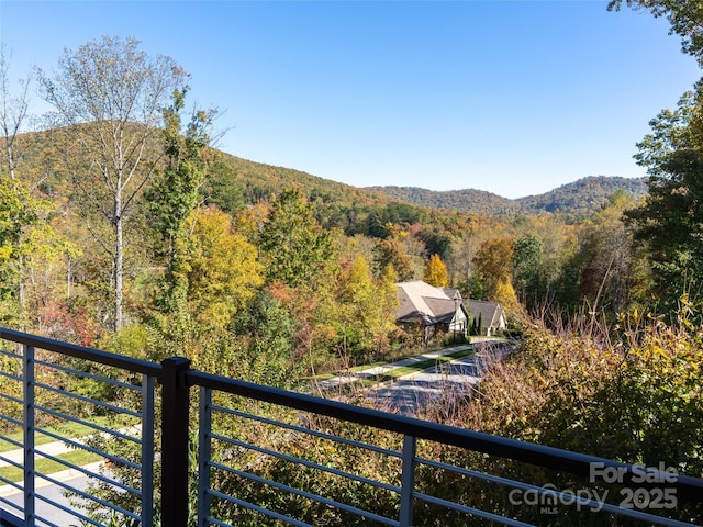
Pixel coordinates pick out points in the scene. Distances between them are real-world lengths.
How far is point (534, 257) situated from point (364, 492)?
1451 inches

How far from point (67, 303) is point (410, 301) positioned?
21545mm

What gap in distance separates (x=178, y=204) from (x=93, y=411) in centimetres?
826

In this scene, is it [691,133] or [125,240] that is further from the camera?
[125,240]

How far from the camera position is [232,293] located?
19.3m

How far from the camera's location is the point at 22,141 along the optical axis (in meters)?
13.7

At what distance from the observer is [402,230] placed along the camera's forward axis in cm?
4956

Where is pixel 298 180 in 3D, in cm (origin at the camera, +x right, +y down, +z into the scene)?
(-490, -762, 4325)

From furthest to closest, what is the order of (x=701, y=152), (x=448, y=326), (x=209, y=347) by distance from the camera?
(x=448, y=326) > (x=701, y=152) > (x=209, y=347)

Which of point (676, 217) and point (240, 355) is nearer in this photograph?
point (240, 355)

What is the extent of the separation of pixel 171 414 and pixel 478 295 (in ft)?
136

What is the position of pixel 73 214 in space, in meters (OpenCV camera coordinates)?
(-9.60, -1.69, 16.22)

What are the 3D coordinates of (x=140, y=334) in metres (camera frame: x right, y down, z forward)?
(-6.33, 2.12, 14.09)

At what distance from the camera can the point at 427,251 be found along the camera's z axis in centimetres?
4994

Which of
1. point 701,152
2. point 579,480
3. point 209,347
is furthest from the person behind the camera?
point 701,152

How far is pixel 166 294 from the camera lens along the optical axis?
17234 mm

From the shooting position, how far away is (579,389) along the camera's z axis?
3.66 meters

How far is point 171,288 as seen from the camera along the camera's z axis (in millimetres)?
17484

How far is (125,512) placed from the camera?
1.72 metres

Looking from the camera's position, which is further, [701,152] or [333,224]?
[333,224]

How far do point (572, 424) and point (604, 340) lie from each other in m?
1.61

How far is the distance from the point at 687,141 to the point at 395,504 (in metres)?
16.9

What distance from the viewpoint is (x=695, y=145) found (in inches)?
493
